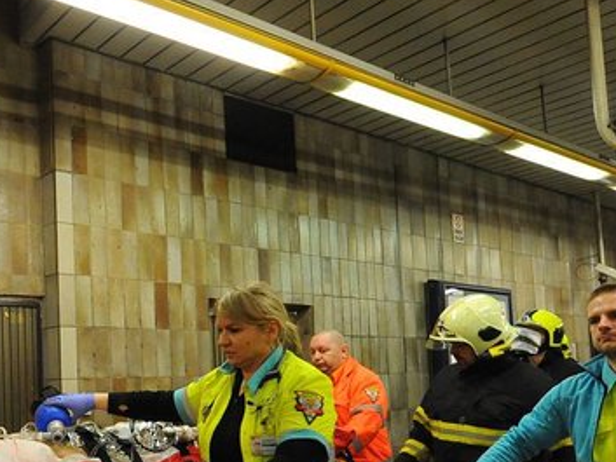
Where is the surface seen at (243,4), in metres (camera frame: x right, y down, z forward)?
(-0.47, -1.40, 4.81)

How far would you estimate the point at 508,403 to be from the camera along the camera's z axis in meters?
3.16

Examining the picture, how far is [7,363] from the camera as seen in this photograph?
3996 millimetres

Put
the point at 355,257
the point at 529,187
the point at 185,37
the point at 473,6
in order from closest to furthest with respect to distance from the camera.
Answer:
the point at 185,37
the point at 473,6
the point at 355,257
the point at 529,187

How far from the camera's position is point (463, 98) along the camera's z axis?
22.3 feet

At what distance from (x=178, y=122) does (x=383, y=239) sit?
8.64ft

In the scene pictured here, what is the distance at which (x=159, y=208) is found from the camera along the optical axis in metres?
5.11

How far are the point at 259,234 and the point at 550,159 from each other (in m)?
2.24

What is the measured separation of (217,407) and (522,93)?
543cm

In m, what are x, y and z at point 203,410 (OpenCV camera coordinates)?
(-0.33, 0.56, 2.17)

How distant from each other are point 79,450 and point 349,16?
3685mm

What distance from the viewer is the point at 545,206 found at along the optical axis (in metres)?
9.91

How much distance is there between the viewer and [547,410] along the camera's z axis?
2.56 m

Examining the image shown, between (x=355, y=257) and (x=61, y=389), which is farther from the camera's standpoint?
(x=355, y=257)

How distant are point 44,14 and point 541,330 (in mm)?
3307

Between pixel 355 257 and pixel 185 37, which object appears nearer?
pixel 185 37

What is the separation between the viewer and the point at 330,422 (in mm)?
2007

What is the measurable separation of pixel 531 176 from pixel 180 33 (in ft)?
21.4

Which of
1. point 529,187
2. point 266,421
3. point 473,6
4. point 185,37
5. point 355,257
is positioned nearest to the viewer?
point 266,421

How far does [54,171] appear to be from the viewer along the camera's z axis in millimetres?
4407

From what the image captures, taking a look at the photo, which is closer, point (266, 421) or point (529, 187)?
point (266, 421)

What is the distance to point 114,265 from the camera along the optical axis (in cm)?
465

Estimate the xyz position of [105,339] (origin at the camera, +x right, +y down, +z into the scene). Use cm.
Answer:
(-132, 70, 447)
